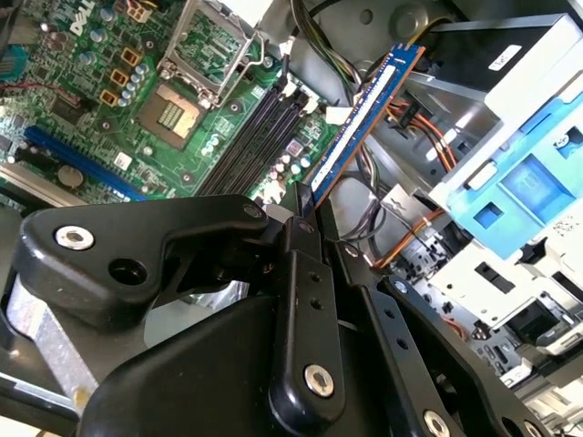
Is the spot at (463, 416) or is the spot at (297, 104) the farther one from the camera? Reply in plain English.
That would be the spot at (297, 104).
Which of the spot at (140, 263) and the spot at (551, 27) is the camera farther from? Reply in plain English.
I think the spot at (551, 27).
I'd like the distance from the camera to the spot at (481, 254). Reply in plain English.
Its depth is about 0.188 metres.
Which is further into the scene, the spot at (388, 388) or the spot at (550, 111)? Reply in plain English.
The spot at (550, 111) sits farther back.
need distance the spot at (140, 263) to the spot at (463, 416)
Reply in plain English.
About 0.079 metres, straight-line.
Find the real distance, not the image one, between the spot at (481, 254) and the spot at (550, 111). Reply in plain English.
About 0.075 metres, straight-line.
